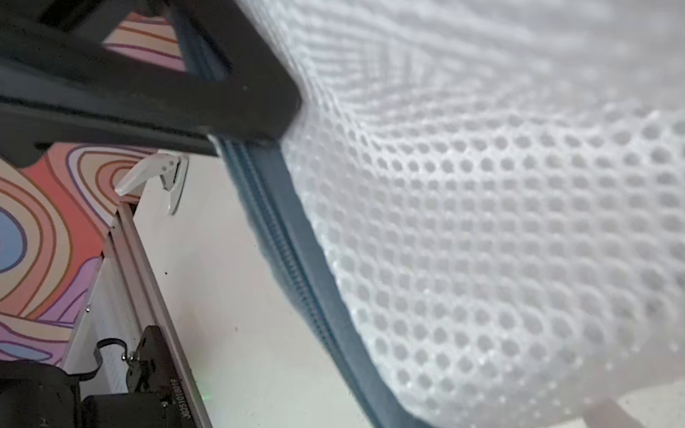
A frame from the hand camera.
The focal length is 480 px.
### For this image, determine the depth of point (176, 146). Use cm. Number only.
13.3

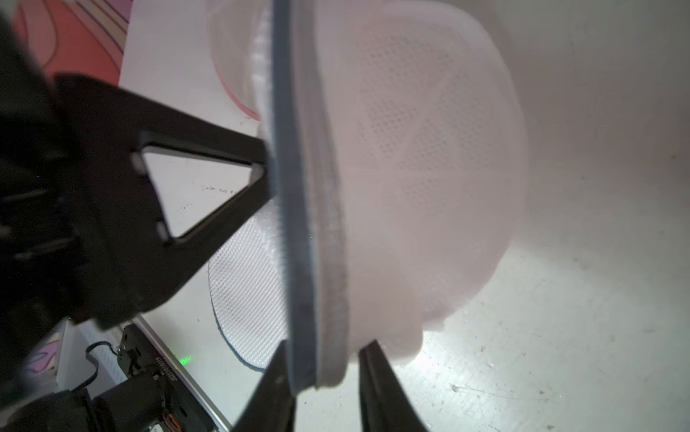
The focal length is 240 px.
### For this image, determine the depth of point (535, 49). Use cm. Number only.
15.2

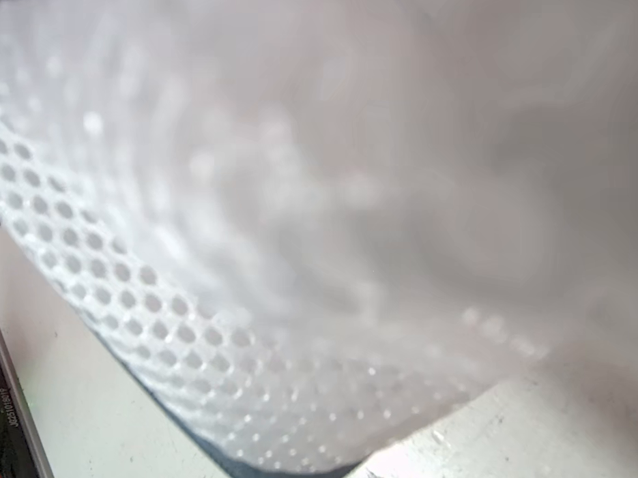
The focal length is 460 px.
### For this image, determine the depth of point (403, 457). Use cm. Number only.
16.7

